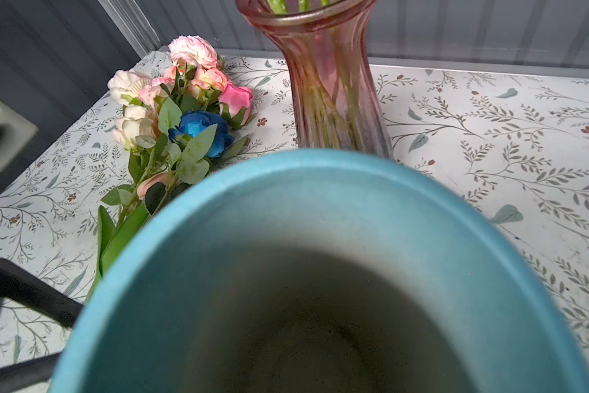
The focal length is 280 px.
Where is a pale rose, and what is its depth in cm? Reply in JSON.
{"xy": [193, 51], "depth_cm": 41.7}
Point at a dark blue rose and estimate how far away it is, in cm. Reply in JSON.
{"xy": [195, 120], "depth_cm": 35.3}
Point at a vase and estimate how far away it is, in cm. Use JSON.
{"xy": [319, 39], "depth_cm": 17.1}
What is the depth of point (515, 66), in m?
0.392
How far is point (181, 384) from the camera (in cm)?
8.1
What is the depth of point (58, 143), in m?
0.521
